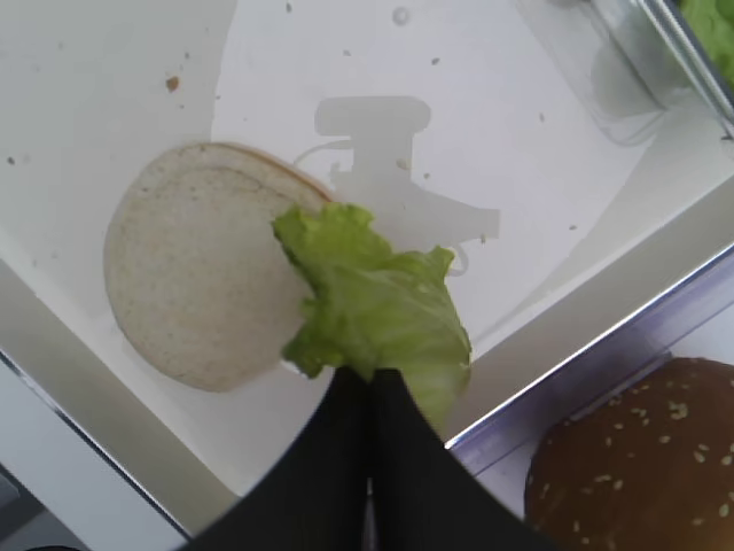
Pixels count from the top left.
Input: nearer the camera? the sesame crust @ (x=641, y=458) or the leaf @ (x=372, y=303)
Output: The leaf.
Input: How far into the scene is pixel (x=259, y=421), counting from the camera?
Output: 22.9 cm.
Input: How far does pixel (x=221, y=341) lie from the point of view of this shot?
Output: 20.7 cm.
